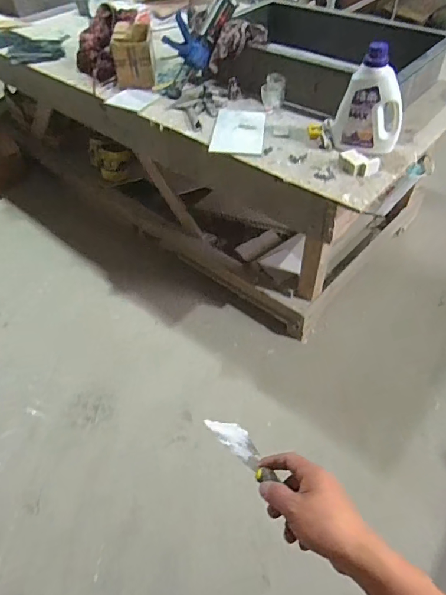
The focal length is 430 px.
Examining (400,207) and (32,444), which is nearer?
(32,444)

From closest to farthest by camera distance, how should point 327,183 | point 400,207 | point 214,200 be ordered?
1. point 327,183
2. point 214,200
3. point 400,207

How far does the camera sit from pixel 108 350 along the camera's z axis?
5.877ft

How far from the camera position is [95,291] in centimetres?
200.5

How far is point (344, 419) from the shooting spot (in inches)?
63.77

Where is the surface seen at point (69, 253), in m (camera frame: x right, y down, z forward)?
(-0.783, -0.224, 2.166)

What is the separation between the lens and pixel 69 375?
170.3 cm

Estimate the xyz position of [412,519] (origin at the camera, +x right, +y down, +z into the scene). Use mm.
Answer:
(626, 733, 1407)

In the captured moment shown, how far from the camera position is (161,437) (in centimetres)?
154.5

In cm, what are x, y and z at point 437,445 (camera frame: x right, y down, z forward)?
(76.7, 52.9, 152.2)

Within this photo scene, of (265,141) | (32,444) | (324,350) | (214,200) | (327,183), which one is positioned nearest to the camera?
(327,183)

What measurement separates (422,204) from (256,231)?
96.1 centimetres

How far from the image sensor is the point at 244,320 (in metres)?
1.841

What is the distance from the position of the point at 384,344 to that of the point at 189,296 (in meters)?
0.911

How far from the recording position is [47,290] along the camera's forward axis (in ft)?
6.534

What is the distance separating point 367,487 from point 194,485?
613 millimetres

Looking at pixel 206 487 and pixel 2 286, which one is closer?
pixel 206 487

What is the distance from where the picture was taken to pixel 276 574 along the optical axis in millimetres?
1268

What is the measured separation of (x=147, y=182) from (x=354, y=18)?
118.4 centimetres

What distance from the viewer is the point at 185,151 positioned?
5.965 feet

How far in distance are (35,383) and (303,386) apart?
1071mm

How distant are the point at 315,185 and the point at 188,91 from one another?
69.9cm

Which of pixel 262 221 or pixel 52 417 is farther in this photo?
pixel 262 221
